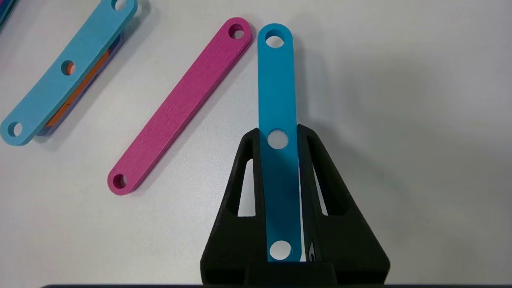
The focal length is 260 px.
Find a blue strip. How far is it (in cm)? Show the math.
Position in the image: (105, 23)
Opposite edges: (56, 59), (82, 80)
Apparent size = √((82 − 56)² + (80 − 59)²) = 33 px
Actual size ≈ 2.1 cm
Depth = focal length × actual size / apparent size = 260 × 2.1 / 33 = 16.5 cm
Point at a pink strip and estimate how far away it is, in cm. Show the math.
Position in the image: (225, 50)
Opposite edges: (112, 191), (246, 22)
Apparent size = √((246 − 112)² + (191 − 22)²) = 216 px
Actual size ≈ 12.7 cm
Depth = focal length × actual size / apparent size = 260 × 12.7 / 216 = 15.3 cm
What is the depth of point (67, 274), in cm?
16.4
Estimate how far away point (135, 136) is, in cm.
16.2
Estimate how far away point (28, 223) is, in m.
0.17
